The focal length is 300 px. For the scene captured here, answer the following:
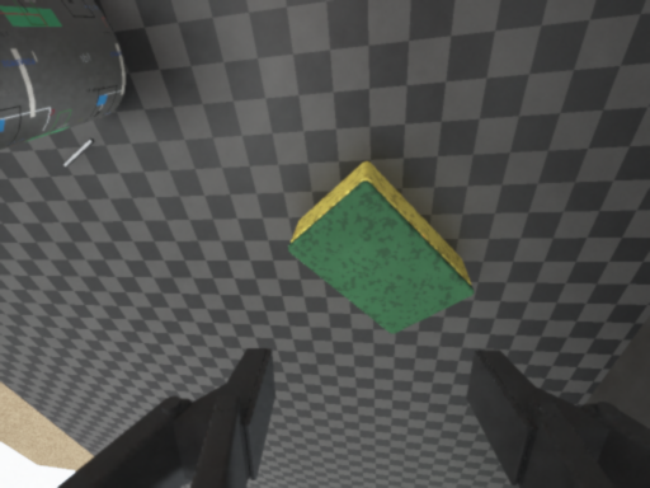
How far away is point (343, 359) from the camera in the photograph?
1.006 feet

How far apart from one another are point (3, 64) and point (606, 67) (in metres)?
0.26

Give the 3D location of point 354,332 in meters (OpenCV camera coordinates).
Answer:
(0.028, 0.082, 0.281)

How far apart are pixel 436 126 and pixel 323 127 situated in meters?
0.06

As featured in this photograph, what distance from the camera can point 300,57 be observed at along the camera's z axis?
0.525 feet

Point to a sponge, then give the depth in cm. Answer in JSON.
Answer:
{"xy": [380, 252], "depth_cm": 18.1}

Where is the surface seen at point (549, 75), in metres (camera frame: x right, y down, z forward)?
(0.111, -0.084, 0.150)

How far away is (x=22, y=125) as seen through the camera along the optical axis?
12.9cm

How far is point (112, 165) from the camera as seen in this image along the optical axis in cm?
21.3

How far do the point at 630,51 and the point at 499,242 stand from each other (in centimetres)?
11.3

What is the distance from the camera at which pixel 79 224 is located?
25.0 centimetres

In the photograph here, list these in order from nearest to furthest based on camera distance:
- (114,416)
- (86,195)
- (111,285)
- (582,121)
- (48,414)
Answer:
(582,121) → (86,195) → (111,285) → (114,416) → (48,414)

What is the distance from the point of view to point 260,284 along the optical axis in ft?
0.86

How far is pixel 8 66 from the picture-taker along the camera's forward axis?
115 mm

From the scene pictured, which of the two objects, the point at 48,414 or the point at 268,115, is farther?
the point at 48,414

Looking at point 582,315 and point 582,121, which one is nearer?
point 582,121

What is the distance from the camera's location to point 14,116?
4.85 inches

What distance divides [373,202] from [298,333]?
177mm
